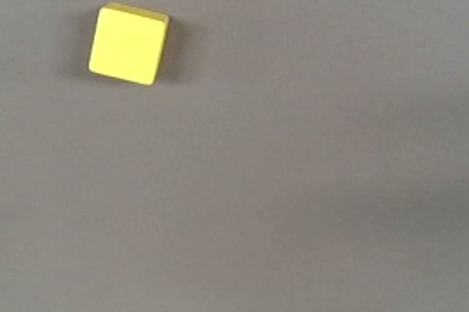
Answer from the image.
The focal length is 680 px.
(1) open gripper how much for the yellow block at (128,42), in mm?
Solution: 51 mm
